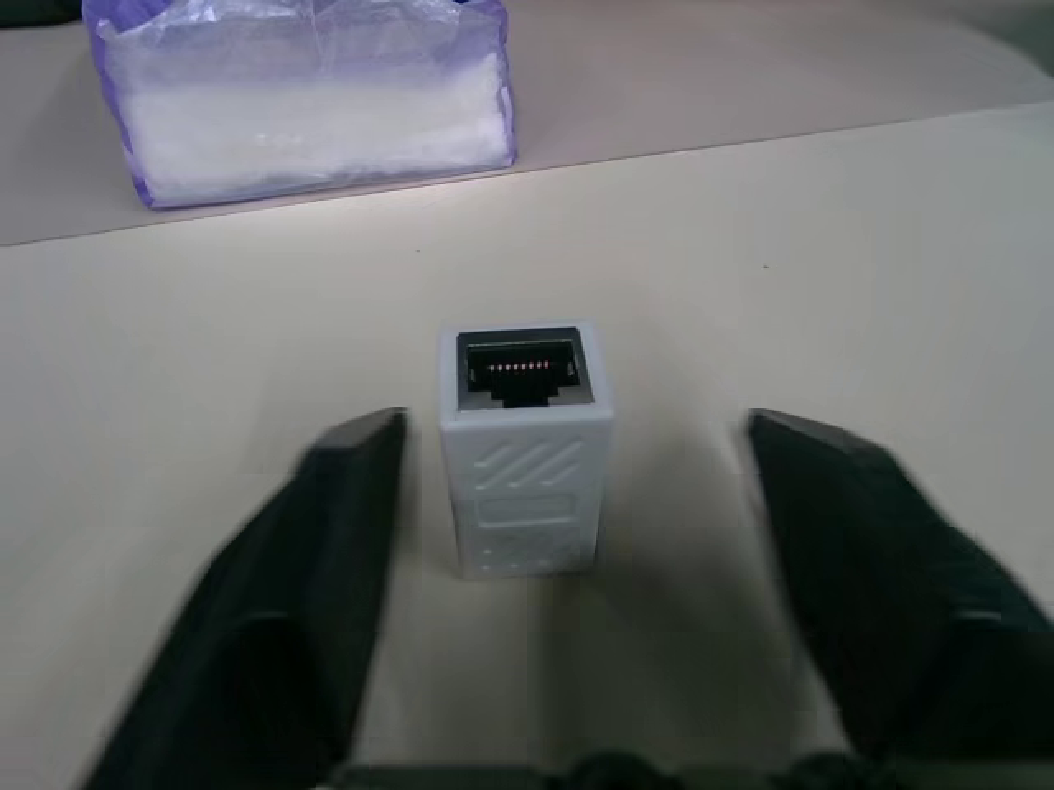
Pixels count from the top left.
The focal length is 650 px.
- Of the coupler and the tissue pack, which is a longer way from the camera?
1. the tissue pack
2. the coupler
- 1. the tissue pack
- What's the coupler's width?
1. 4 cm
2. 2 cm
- 2. 2 cm
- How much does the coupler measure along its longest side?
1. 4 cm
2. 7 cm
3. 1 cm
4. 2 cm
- 1. 4 cm
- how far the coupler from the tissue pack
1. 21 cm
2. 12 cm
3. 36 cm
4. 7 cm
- 2. 12 cm
